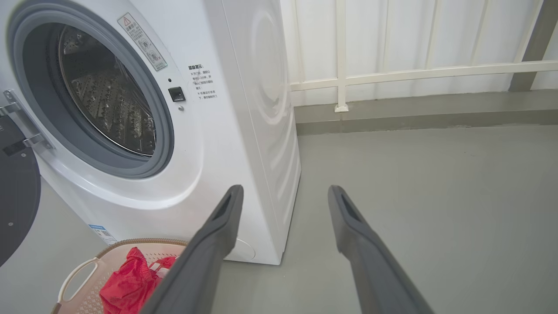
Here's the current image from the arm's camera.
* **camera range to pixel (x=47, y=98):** 15.7 in
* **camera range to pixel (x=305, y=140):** 39.6 in
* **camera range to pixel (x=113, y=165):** 17.7 in
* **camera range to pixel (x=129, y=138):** 20.5 in
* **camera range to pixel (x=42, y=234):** 29.6 in
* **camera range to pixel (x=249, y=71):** 13.5 in
